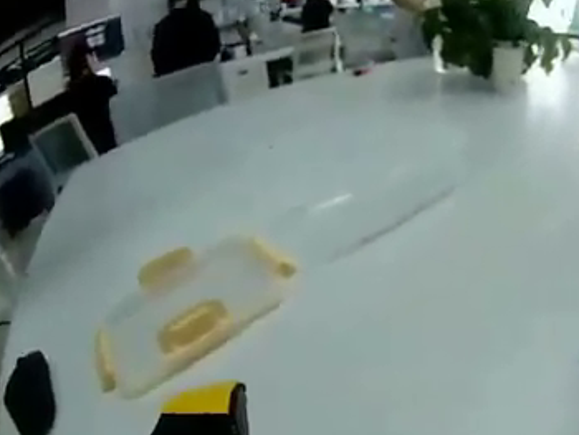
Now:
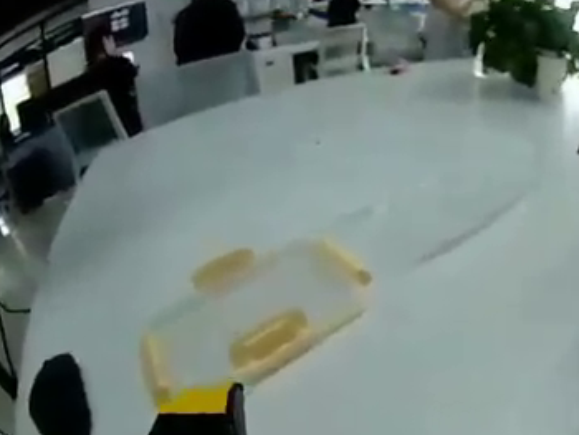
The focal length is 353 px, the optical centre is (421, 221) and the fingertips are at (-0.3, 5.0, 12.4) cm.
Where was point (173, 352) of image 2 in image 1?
[117, 342]
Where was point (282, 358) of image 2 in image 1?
[203, 346]
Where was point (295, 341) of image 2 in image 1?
[214, 331]
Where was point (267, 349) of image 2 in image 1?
[189, 338]
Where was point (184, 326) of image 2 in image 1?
[130, 320]
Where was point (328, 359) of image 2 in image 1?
[246, 346]
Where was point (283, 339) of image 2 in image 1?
[204, 329]
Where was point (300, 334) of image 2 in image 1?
[218, 325]
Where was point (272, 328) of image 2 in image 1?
[192, 317]
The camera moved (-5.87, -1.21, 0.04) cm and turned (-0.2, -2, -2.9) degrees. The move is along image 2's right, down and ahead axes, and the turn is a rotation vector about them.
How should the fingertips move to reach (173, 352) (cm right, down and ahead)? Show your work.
Same point in image 1: (117, 342)
Lens distortion: too large to triangulate
Depth by eye ≈ 21.3 cm
Right of the camera ≈ -19.5 cm
Down from the camera ≈ 10.3 cm
Offset = (right, down, depth) - fingertips = (-19.5, 10.3, 21.3) - (-0.3, 5.0, 12.4) = (-19.2, 5.3, 8.9) cm
Between the fingers? no
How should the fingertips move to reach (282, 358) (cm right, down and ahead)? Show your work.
Same point in image 1: (203, 346)
Lens distortion: too large to triangulate
Depth by eye ≈ 21.1 cm
Right of the camera ≈ -9.3 cm
Down from the camera ≈ 9.2 cm
Offset = (right, down, depth) - fingertips = (-9.3, 9.2, 21.1) - (-0.3, 5.0, 12.4) = (-9.0, 4.2, 8.7) cm
Between the fingers? no
